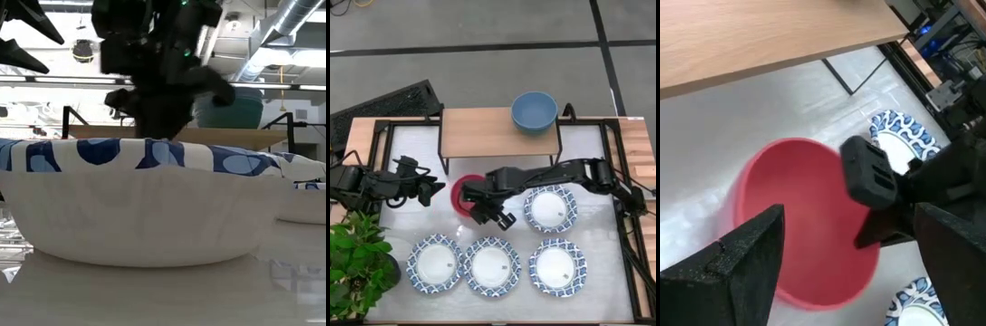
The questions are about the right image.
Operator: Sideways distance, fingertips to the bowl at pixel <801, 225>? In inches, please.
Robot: 1.3 in to the left
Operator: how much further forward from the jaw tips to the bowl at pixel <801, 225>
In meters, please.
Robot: 0.172 m
